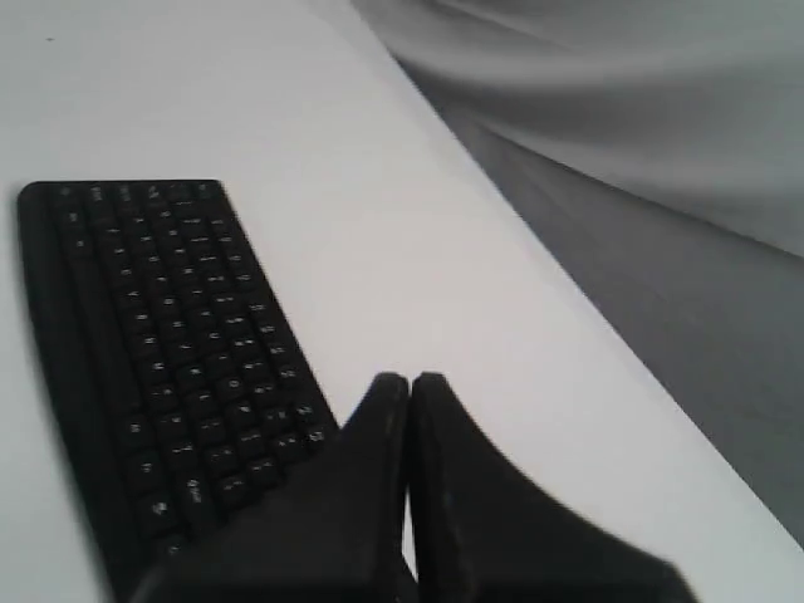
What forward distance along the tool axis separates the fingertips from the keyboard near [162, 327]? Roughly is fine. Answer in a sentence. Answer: Counting only the direction the gripper points, the keyboard near [162, 327] is ahead of the jaw tips by 0.26 m.
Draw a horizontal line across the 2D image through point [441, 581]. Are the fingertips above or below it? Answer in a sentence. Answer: The fingertips appear above point [441, 581] in the 2D image.
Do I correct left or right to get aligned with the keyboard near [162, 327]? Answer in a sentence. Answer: The lateral correction needed for the keyboard near [162, 327] is to the left.
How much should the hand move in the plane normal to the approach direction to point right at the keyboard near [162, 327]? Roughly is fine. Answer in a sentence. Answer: The in-plane displacement from the gripper axis to the keyboard near [162, 327] amounts to 0.15 m to the left and 0.09 m down.
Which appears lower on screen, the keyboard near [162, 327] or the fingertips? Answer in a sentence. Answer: In the 2D image, the fingertips appear lower than the keyboard near [162, 327].
